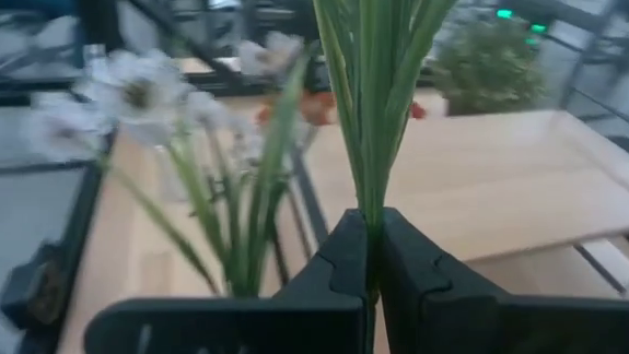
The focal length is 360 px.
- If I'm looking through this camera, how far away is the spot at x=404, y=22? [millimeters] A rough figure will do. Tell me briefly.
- Estimated at 96 mm.
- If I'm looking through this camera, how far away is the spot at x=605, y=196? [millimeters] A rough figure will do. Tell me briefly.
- Estimated at 342 mm.
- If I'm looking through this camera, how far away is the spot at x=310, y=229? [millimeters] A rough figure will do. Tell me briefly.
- Estimated at 273 mm.
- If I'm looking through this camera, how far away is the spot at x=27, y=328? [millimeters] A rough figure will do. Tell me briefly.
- Estimated at 324 mm.
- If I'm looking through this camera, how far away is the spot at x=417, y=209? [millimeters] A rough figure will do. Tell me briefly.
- Estimated at 305 mm.
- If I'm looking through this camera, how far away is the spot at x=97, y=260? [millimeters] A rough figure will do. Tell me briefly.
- Estimated at 410 mm.
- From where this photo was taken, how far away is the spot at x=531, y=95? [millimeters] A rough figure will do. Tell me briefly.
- About 529 mm.
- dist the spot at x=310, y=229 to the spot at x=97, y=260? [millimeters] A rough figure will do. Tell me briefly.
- Around 285 mm, point to point.
